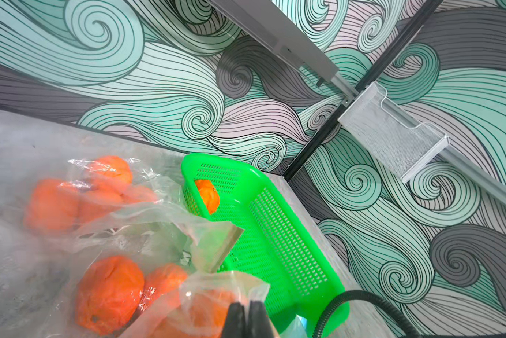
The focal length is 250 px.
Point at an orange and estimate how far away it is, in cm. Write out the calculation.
Position in the image: (111, 284)
Opposite edges: (80, 280), (137, 307)
Size in the image = √((137 − 80)² + (307 − 280)²) = 63 px
Real size ≈ 6.8 cm
Distance = focal length × real size ÷ size in the image = 250 × 6.8 ÷ 63 = 27.0 cm
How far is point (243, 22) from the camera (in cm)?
41.5
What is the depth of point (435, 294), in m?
0.666
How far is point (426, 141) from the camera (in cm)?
66.1
